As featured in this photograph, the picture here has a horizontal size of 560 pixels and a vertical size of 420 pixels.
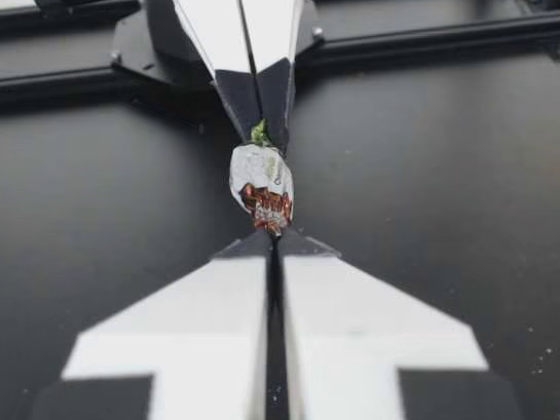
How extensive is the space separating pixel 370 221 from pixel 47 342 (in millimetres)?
216

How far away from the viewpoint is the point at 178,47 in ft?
1.93

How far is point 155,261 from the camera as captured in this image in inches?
16.85

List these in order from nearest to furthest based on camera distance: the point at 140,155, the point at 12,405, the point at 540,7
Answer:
the point at 12,405, the point at 140,155, the point at 540,7

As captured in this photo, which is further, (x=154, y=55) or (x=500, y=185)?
(x=154, y=55)

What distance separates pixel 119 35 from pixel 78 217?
236 millimetres

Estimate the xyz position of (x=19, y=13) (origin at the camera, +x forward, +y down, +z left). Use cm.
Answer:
(72.2, -21.6, 28.7)

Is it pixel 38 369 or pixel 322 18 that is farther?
pixel 322 18

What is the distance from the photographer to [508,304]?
0.38 metres

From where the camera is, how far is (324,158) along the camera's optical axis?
0.50 metres

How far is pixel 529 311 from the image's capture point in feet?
1.22

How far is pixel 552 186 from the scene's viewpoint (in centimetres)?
45.1

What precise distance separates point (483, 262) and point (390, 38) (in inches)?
10.93

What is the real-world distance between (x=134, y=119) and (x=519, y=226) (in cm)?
32.4

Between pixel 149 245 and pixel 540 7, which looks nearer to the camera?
pixel 149 245

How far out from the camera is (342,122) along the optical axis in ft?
1.74

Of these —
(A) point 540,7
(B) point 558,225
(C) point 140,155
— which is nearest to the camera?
(B) point 558,225

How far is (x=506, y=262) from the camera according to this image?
0.40 meters

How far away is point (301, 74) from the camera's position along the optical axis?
0.59 metres

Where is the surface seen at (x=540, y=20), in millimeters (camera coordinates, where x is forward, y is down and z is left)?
(606, -177, -242)

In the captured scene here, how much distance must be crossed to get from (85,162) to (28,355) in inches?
7.33

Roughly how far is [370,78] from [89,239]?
11.11 inches

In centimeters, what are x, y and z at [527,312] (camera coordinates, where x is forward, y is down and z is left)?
(37.1, 5.8, -14.1)
